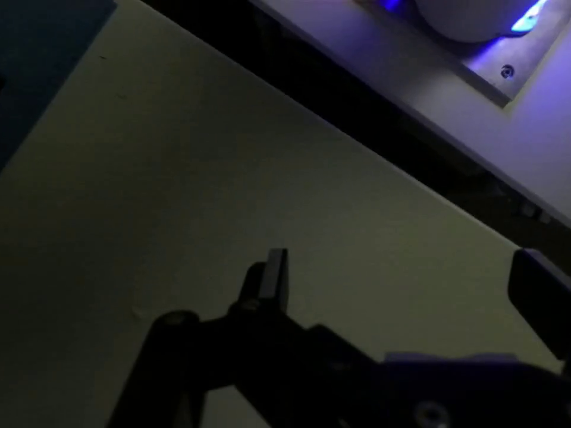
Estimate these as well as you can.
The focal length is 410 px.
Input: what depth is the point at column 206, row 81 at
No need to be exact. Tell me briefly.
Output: 0.37 m or so.
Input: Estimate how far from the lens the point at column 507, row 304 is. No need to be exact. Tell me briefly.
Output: Around 0.35 m.
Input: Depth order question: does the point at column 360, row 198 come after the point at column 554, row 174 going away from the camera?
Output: No
